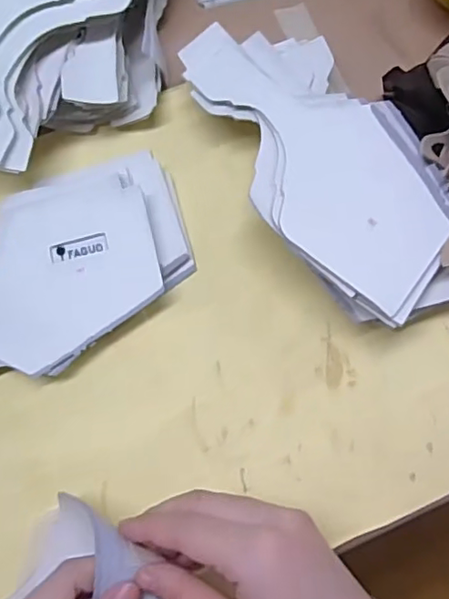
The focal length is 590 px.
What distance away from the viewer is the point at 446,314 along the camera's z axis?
37.8 cm

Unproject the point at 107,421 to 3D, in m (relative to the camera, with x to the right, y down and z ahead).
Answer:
(-0.070, 0.072, 0.366)

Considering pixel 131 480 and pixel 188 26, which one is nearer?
pixel 131 480

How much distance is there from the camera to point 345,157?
1.157 ft

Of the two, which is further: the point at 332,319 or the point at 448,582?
the point at 448,582

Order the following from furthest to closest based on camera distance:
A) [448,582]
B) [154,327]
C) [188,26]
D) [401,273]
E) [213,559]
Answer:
[448,582], [188,26], [154,327], [401,273], [213,559]

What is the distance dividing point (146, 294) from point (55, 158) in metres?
0.119

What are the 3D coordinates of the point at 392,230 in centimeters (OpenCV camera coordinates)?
(9.9, -4.1, 34.4)

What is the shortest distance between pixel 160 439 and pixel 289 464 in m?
0.078

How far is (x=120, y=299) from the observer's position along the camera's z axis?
0.361 m

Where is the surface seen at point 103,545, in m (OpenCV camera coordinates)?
(-0.060, 0.121, 0.307)

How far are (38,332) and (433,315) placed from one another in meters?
0.245

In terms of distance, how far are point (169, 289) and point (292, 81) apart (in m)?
0.164

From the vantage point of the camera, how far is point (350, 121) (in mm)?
355

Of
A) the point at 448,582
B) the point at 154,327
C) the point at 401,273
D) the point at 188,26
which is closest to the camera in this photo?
the point at 401,273

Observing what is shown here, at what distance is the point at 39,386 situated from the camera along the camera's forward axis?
368 mm

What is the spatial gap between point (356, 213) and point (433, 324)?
0.091 meters

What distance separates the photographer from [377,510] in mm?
353

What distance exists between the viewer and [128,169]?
385mm

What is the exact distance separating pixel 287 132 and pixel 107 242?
0.431ft

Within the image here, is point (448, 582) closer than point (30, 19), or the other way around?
point (30, 19)

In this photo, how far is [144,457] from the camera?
36.3 centimetres

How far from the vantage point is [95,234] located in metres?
0.370
